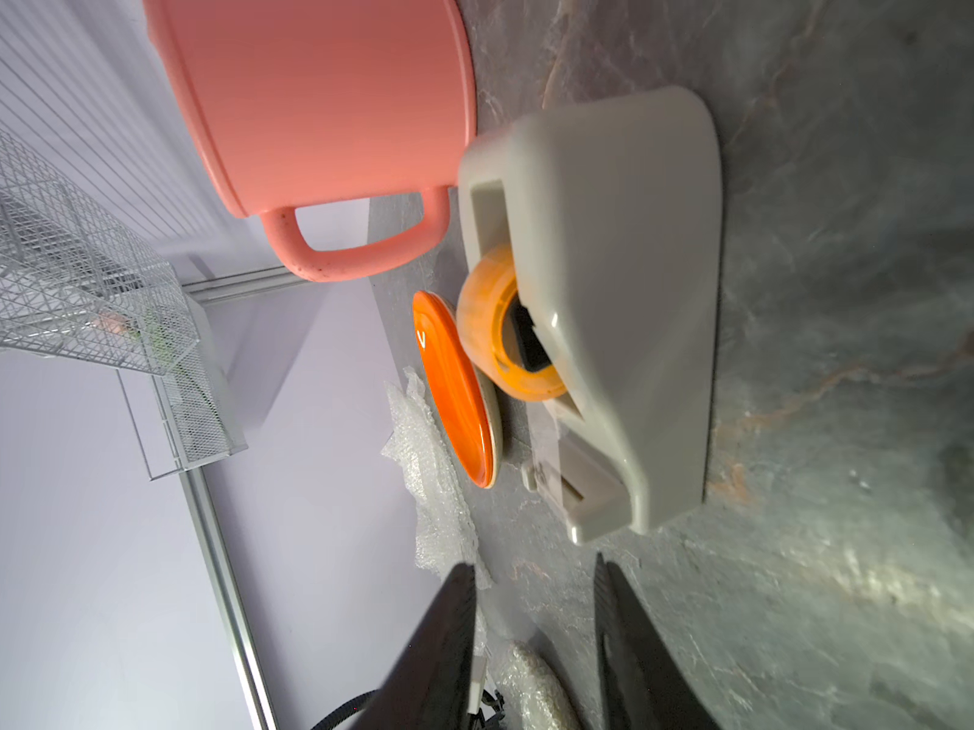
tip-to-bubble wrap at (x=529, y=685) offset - Right by 0.2 centimetres, down by 29.7 centimetres and forward by 13.2 centimetres
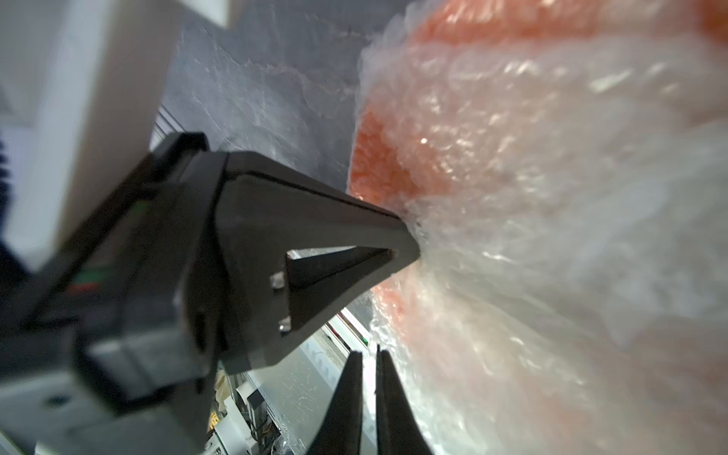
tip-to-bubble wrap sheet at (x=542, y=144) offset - Right by 4.6 centimetres, up by 7.5 centimetres and forward by 0.6 centimetres
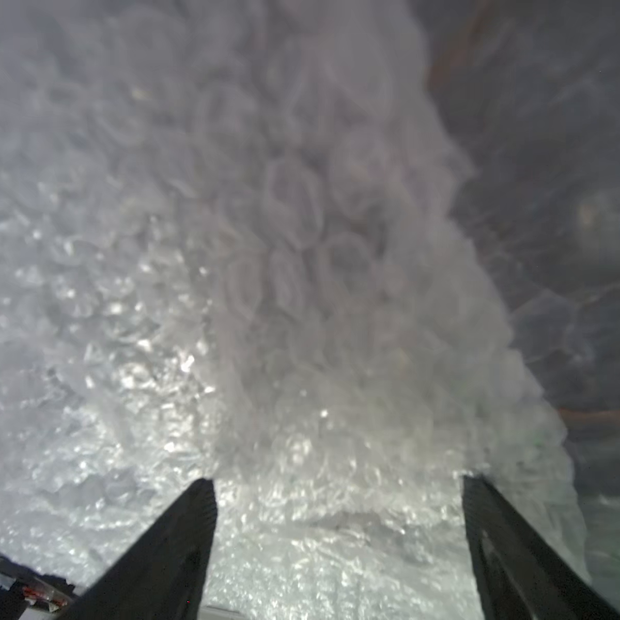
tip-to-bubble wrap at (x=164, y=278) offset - Left by 3.8 centimetres, up by 5.8 centimetres and forward by 0.9 centimetres
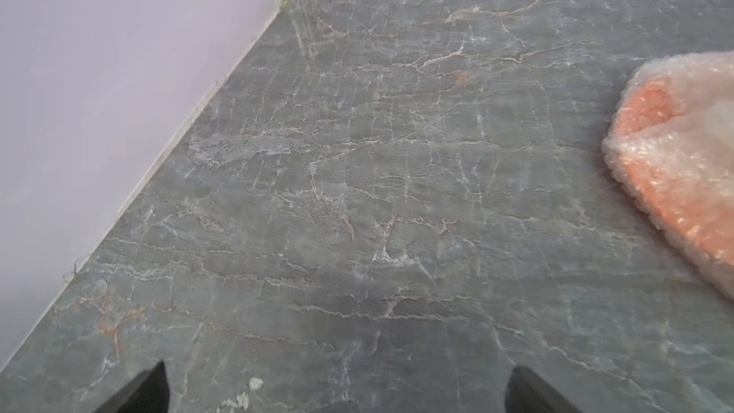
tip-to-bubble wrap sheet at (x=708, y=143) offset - Right by 22.7 centimetres, up by 2.3 centimetres and forward by 13.0 centimetres
